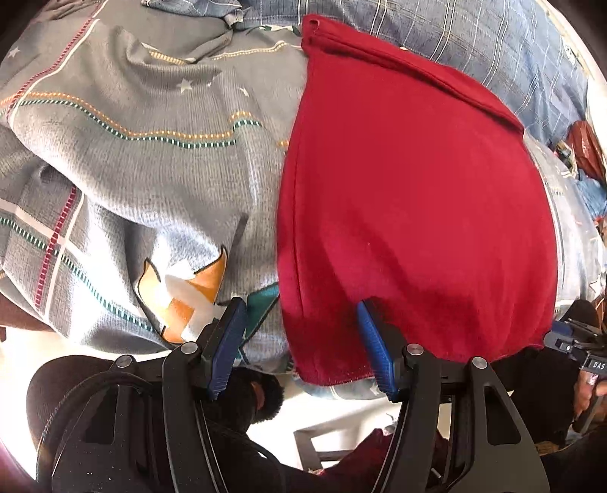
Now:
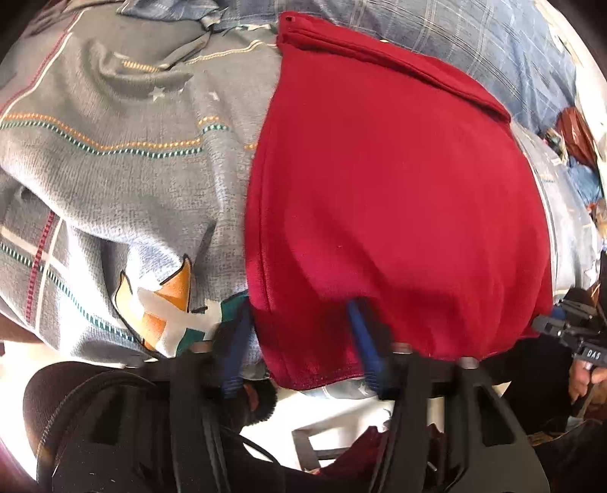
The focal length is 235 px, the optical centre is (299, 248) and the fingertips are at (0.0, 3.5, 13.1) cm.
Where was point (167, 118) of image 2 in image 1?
[196, 110]
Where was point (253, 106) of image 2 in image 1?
[283, 105]
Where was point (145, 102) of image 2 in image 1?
[172, 93]
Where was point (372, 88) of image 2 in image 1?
[396, 95]
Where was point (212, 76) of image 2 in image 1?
[239, 73]
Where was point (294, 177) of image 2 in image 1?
[325, 176]
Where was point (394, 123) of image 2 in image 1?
[417, 130]
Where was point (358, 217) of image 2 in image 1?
[382, 218]
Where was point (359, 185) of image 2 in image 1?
[384, 188]
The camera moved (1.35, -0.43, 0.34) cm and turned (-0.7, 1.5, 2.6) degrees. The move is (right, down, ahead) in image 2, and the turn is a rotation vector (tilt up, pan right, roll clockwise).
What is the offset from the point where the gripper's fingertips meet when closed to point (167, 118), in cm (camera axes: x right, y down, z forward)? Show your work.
In image 1: (196, 110)
Lens distortion: too large to triangulate
Depth: about 13.8 cm
Right of the camera: about -10.1 cm
Down from the camera: about -10.0 cm
From the fingertips = (right, down, depth) - fingertips = (-10.1, -10.0, 13.8) - (0.0, 3.5, 13.1) = (-10.1, -13.5, 0.7) cm
Between the fingers? no
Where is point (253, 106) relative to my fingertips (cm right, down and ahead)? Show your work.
In image 1: (283, 105)
Lens distortion: too large to triangulate
Depth: about 15.8 cm
Right of the camera: about -3.6 cm
Down from the camera: about -11.2 cm
From the fingertips = (right, down, depth) - fingertips = (-3.6, -11.2, 15.8) - (0.0, 3.5, 13.1) = (-3.6, -14.7, 2.7) cm
Between the fingers? no
